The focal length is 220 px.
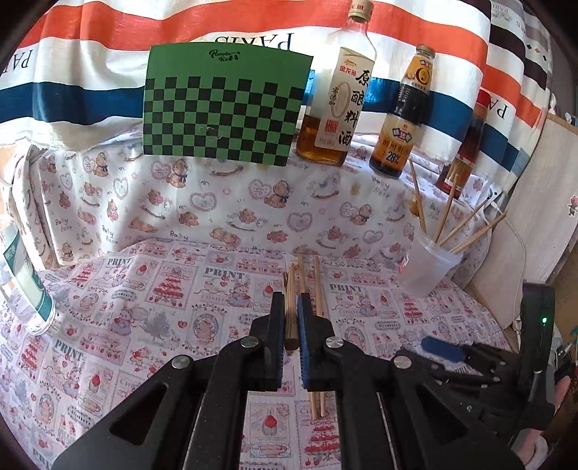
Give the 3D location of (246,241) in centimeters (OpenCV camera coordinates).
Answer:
(-6.2, 0.0, 32.9)

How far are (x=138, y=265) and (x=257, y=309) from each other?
0.578ft

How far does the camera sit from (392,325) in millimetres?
270

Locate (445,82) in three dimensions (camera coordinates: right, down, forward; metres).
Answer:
(0.244, -0.245, 0.210)

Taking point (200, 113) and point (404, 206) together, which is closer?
point (200, 113)

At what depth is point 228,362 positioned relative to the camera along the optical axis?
64mm

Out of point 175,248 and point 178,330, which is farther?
point 175,248

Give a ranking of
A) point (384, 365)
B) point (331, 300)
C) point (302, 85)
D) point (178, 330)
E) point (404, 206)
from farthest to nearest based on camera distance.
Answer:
point (404, 206)
point (331, 300)
point (178, 330)
point (302, 85)
point (384, 365)

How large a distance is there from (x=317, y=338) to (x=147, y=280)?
0.250 m

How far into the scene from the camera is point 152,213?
0.892ft

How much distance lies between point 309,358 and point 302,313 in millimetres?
29

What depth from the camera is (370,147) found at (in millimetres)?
370

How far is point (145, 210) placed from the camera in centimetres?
26.7

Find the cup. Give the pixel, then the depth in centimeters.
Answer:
(426, 267), 29.5 centimeters

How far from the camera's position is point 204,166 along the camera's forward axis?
244 millimetres

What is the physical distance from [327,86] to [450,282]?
18.46 inches

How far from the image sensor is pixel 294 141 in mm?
302

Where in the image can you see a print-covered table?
(108,289)

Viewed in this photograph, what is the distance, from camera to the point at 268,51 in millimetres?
155
